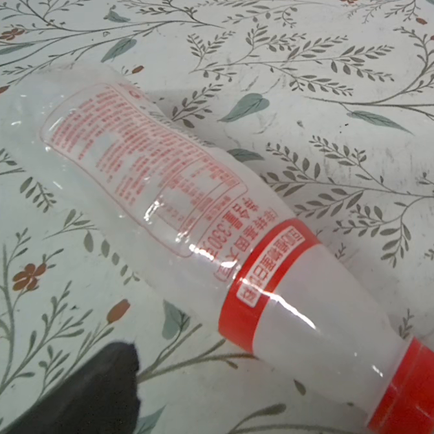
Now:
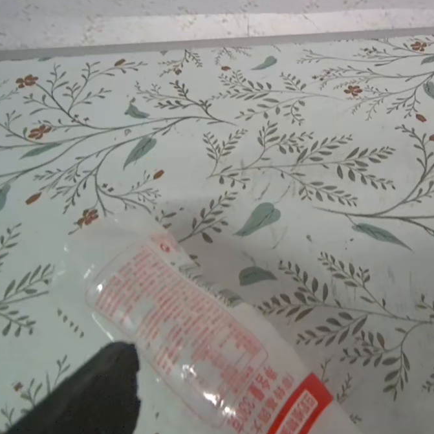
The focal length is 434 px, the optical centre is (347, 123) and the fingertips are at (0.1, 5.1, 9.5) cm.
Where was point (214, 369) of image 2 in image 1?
[184, 197]
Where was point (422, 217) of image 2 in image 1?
[423, 104]
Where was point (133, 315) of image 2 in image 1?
[93, 149]
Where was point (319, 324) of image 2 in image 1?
[310, 199]
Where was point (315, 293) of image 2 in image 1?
[306, 171]
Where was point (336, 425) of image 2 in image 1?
[325, 265]
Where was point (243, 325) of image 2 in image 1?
[221, 162]
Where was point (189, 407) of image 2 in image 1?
[153, 237]
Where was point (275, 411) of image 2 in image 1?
[255, 240]
